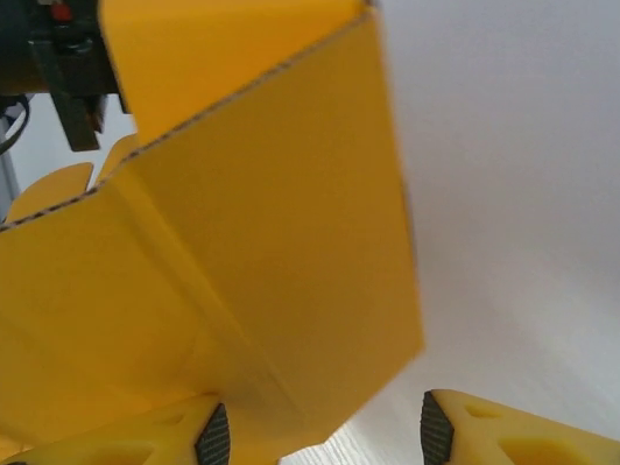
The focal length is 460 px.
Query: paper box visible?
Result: yes
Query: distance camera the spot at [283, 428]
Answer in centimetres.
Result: From where the picture was taken, the spot at [283, 428] is about 10.8cm away.
